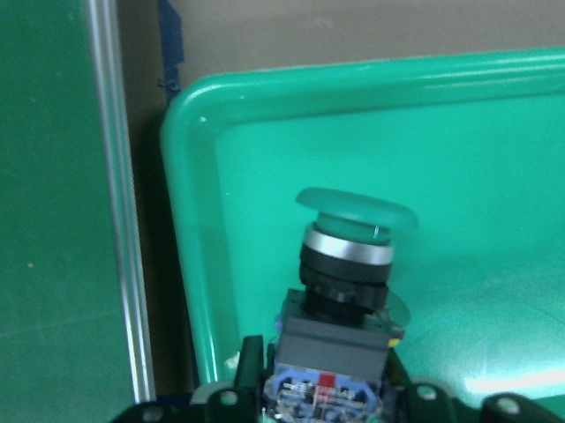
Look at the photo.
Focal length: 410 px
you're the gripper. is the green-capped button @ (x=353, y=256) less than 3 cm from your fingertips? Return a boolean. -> false
